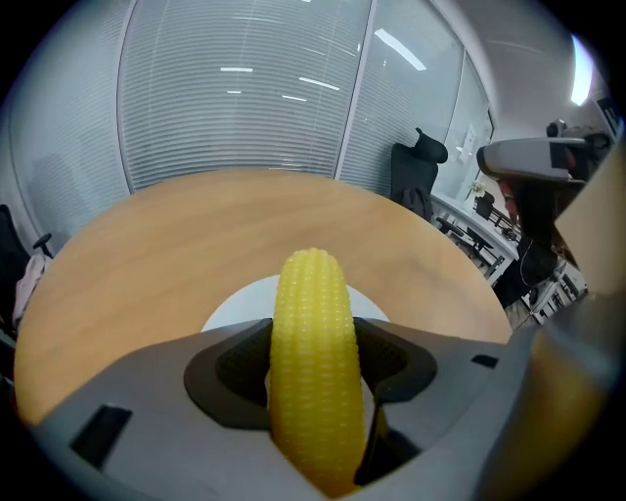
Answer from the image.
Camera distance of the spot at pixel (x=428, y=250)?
~25.3 cm
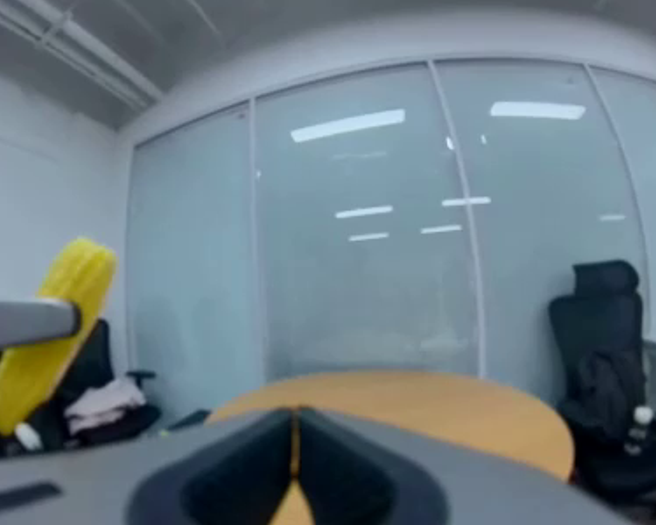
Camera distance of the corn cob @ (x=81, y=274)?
~13.4 cm
